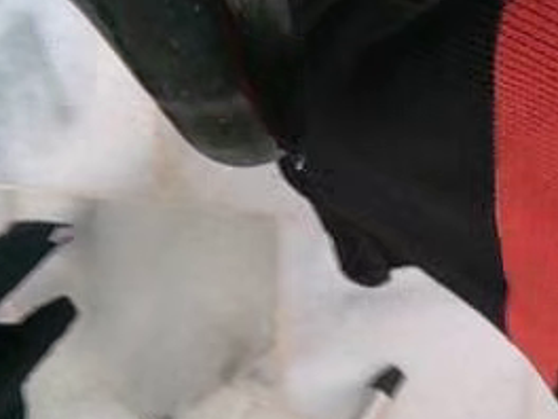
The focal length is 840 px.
What's the as-the-crow-flies distance from pixel (195,286) to pixel (178,365)?
a. 10.8 cm
b. 6.8 cm
c. 2.7 cm
d. 4.2 cm
Answer:
a
What's the as-the-crow-flies distance from pixel (115,293) to pixel (144,333)?
a. 11.5 cm
b. 5.8 cm
Answer:
b
What's the as-the-crow-flies distance from pixel (94,174) to pixel (459,411)?
a. 48.8 cm
b. 10.2 cm
c. 4.7 cm
d. 22.4 cm
Answer:
a
Range to pixel (178,365)?
a. 198.4 cm
b. 100.7 cm
c. 51.1 cm
Answer:
b
